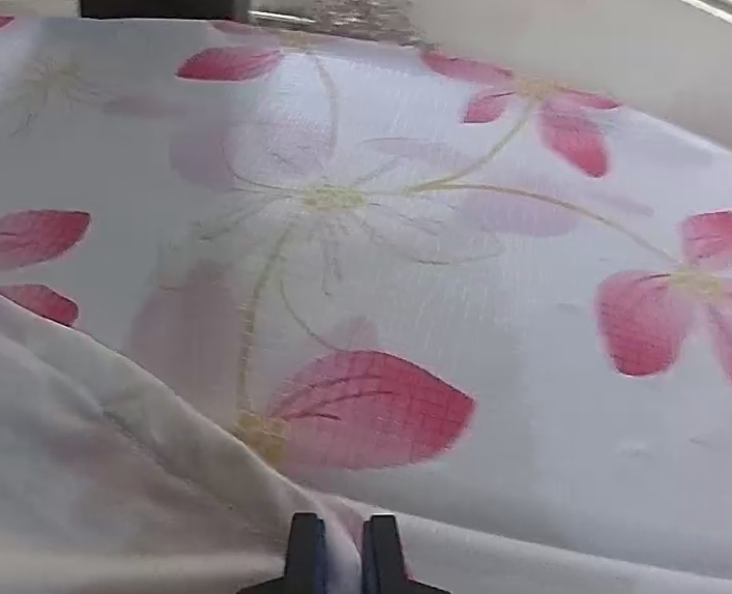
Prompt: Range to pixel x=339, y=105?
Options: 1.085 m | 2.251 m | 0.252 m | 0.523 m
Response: 0.252 m

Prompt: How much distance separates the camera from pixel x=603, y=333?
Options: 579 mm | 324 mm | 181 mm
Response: 181 mm

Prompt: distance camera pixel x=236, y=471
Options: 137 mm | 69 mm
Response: 137 mm

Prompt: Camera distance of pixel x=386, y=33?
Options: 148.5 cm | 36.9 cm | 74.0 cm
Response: 148.5 cm

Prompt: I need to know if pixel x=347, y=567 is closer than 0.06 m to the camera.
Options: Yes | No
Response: No

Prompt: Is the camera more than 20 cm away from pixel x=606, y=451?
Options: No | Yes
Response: No

